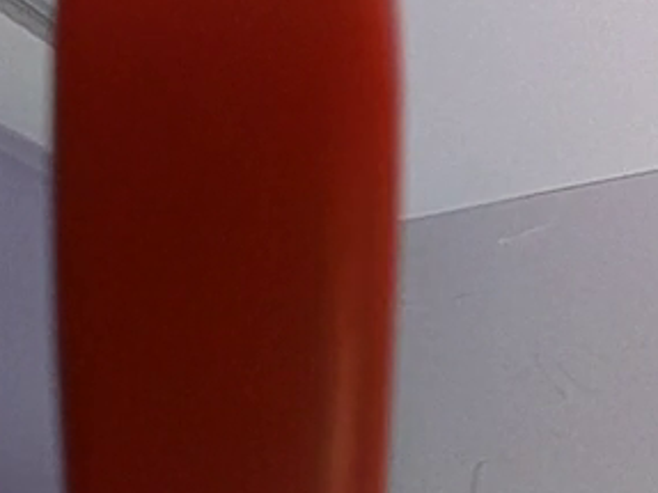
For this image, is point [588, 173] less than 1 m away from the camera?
Yep
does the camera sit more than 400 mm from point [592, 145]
Yep
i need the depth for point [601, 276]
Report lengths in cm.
Roughly 80.4 cm
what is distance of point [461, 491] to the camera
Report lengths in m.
Roughly 0.790 m
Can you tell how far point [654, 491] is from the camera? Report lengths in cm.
Roughly 70.2 cm
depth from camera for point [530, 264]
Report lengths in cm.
Roughly 84.5 cm
